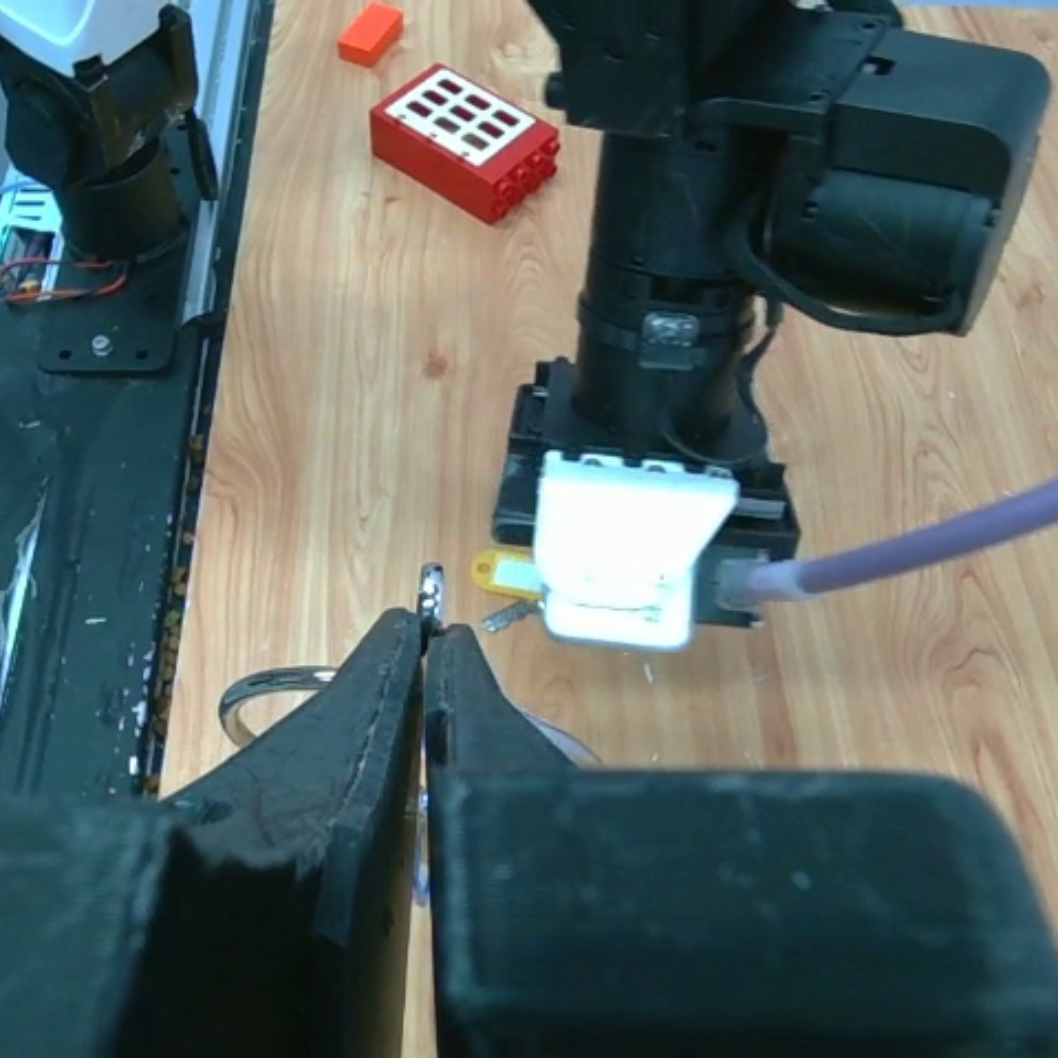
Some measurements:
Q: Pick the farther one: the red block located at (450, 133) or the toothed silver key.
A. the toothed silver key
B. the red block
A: B
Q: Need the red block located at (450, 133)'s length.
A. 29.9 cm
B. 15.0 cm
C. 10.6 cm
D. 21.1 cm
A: C
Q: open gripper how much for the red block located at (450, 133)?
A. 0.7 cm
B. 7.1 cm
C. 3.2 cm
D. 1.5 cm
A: B
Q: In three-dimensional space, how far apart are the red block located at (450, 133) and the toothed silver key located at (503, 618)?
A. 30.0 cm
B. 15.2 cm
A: A
